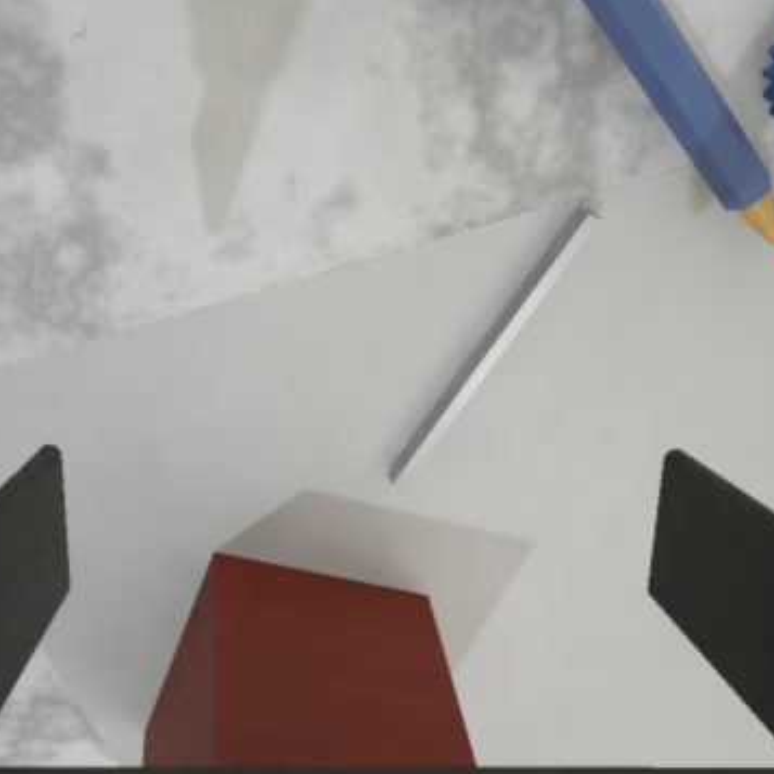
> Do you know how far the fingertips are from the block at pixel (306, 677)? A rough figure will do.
about 84 mm
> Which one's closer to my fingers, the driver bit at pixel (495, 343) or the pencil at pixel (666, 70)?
the driver bit
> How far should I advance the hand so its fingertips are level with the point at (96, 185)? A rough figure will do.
about 58 mm
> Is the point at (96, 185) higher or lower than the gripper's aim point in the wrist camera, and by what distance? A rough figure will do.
up by 48 mm
